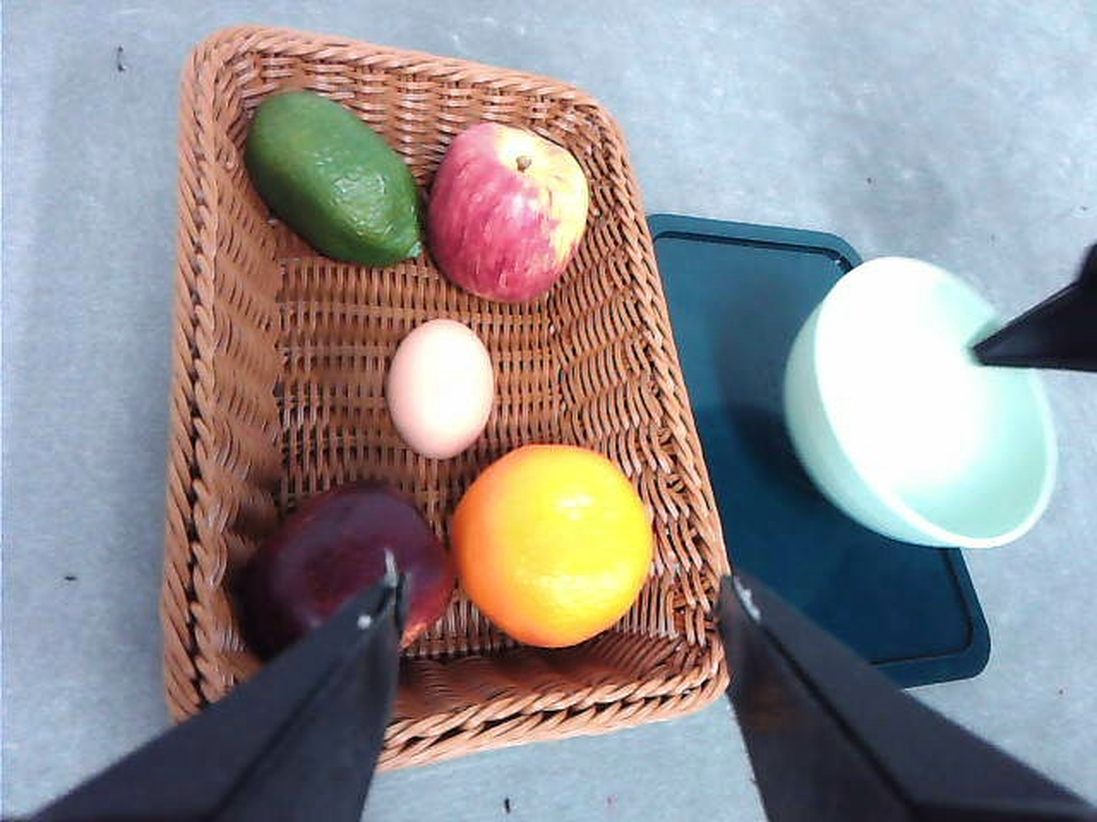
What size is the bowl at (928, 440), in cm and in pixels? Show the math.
Real size ≈ 13.7 cm
Edge pixels: (832, 289), (1002, 543)
Size in the image = √((1002 - 832)² + (543 - 289)²) = 306 px
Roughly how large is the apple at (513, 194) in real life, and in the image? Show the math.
Real size ≈ 7.5 cm
Edge pixels: (466, 289), (541, 139)
Size in the image = √((541 - 466)² + (289 - 139)²) = 168 px
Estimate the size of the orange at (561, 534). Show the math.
Real size ≈ 7.4 cm
Edge pixels: (484, 612), (623, 472)
Size in the image = √((623 - 484)² + (612 - 472)²) = 197 px
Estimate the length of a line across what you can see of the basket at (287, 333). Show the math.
Real size ≈ 19.9 cm
Edge pixels: (171, 391), (690, 411)
Size in the image = √((690 - 171)² + (411 - 391)²) = 519 px
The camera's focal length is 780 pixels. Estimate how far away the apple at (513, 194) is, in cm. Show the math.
Depth = focal length · real size / size in the image = 780 · 7.5 / 168 = 34.8 cm
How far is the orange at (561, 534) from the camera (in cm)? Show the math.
Depth = focal length · real size / size in the image = 780 · 7.4 / 197 = 29.3 cm
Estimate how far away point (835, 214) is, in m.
0.524
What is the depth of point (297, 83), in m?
0.347
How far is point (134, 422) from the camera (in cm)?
31.3
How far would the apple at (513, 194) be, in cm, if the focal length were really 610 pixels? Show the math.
Depth = focal length · real size / size in the image = 610 · 7.5 / 168 = 27.2 cm
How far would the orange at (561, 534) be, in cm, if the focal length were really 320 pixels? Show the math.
Depth = focal length · real size / size in the image = 320 · 7.4 / 197 = 12.0 cm
